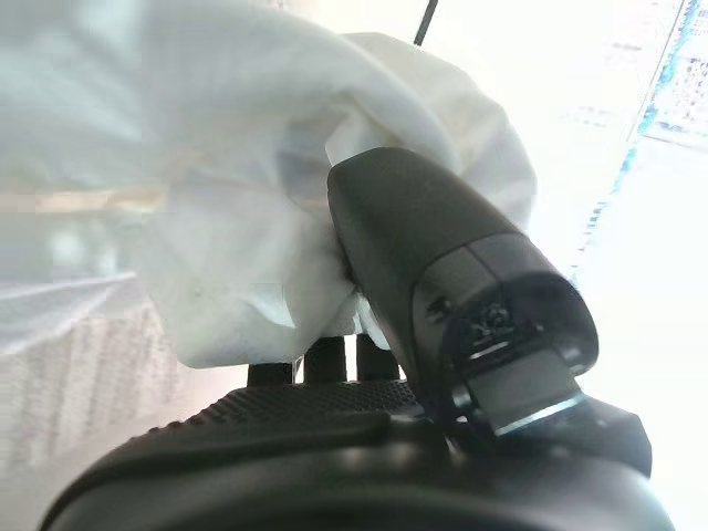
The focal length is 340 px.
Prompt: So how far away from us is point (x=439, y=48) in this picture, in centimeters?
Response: 226 centimeters

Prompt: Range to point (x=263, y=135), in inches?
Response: 4 inches

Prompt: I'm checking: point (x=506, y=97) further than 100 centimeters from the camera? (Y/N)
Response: Y

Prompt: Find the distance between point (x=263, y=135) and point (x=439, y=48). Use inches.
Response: 104 inches

